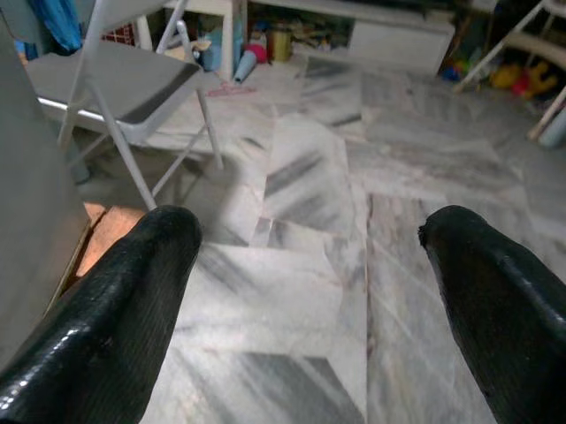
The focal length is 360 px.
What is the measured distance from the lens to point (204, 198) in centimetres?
120.4

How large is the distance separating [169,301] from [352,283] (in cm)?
99.5

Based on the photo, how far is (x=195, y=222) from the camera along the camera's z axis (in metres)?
0.100

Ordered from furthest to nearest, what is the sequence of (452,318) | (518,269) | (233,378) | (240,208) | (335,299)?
(240,208) > (335,299) > (233,378) > (452,318) > (518,269)

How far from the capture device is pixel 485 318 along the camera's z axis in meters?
0.074

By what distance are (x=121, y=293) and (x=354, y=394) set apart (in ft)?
2.905

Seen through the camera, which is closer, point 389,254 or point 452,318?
point 452,318

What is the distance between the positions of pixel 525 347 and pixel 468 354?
2.1cm

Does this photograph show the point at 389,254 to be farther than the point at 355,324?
Yes

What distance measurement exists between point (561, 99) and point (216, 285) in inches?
73.48

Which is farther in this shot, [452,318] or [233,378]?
[233,378]

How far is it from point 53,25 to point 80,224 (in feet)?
1.754

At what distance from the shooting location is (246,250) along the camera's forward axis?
1067 millimetres

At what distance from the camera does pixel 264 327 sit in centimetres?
90.4

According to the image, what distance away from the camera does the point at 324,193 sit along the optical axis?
129.8 centimetres

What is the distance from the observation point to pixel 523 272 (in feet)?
0.217

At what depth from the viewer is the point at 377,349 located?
0.902 m

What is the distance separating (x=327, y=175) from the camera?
1376 millimetres

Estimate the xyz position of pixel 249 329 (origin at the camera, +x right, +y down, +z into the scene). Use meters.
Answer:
(-0.081, 0.304, 0.895)

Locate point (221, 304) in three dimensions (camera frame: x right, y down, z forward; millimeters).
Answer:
(-159, 252, 933)

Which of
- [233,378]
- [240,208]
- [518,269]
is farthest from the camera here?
[240,208]

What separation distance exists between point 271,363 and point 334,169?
80.3cm

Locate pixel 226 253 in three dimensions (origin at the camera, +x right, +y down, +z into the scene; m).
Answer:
(-0.163, 0.133, 1.053)
